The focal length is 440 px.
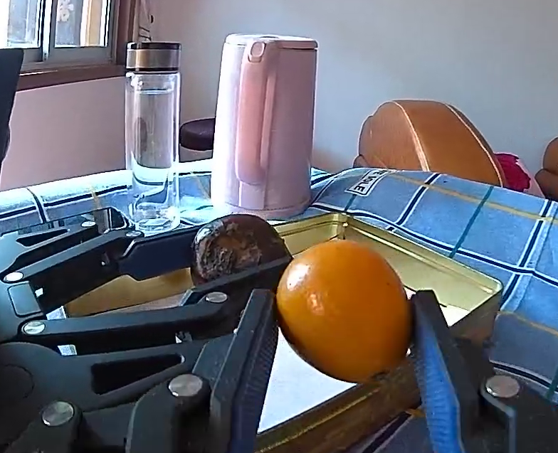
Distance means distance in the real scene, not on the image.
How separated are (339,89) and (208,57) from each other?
0.831 m

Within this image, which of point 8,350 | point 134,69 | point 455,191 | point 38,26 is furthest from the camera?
point 38,26

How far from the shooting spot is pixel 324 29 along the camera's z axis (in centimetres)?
237.2

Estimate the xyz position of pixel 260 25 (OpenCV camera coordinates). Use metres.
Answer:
(-0.134, -1.189, 2.410)

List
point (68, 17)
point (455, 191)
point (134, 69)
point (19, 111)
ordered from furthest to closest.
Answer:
point (68, 17)
point (19, 111)
point (455, 191)
point (134, 69)

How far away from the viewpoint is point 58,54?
163.2cm

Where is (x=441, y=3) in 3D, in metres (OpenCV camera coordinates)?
(0.935, -1.318, 2.206)

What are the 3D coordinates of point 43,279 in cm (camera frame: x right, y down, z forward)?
(-9.4, 2.2, 15.5)

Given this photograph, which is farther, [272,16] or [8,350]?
[272,16]

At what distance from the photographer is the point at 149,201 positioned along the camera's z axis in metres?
0.494

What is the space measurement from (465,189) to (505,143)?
2.324 meters

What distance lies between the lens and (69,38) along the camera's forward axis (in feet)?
6.202

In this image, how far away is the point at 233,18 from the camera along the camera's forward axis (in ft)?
7.898

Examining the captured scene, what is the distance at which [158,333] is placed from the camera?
0.420ft

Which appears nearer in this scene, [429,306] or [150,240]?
[429,306]

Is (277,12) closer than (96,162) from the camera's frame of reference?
No

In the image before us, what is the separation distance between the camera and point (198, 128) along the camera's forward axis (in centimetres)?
223.5

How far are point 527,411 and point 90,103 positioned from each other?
2.042m

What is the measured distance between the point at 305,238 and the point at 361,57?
7.424 ft

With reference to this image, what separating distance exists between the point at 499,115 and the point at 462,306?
2.496 meters

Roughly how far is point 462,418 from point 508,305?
34.6 cm

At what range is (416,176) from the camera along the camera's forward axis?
1.799 feet

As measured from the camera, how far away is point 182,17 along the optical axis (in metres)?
2.435
